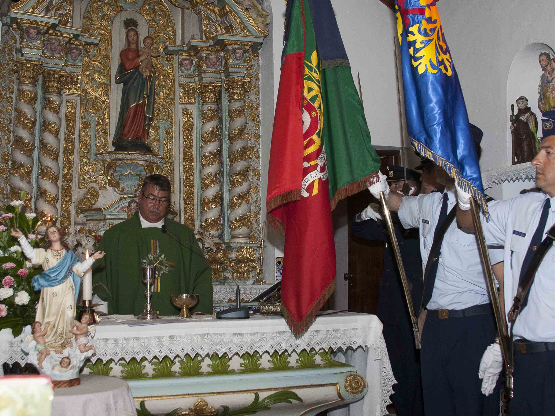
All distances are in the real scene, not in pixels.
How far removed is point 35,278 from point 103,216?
355 cm

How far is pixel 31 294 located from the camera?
9.62ft

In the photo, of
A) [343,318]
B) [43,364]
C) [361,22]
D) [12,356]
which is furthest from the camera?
[361,22]

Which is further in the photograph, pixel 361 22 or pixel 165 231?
pixel 361 22

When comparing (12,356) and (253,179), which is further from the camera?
(253,179)

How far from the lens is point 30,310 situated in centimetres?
298

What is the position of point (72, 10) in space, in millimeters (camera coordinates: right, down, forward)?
(-2262, -2178, 6299)

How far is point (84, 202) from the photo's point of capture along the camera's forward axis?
628cm

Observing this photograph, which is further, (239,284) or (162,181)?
(239,284)

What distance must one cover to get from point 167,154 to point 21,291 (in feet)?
13.0

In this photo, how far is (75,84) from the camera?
6.36 m

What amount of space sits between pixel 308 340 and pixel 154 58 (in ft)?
14.8

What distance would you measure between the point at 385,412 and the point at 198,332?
137cm

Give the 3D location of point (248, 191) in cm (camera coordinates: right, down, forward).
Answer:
(-32, -18, 637)

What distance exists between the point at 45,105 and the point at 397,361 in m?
4.44

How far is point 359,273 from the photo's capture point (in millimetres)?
6985

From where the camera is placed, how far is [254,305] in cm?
488

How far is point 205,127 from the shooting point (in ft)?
21.9

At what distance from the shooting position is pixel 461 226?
2898mm

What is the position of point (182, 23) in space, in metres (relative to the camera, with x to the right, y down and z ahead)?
(-1.14, -2.23, 6.88)

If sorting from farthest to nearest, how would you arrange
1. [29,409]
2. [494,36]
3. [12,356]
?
[494,36] → [12,356] → [29,409]

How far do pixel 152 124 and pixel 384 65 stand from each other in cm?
276

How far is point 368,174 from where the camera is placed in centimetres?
330
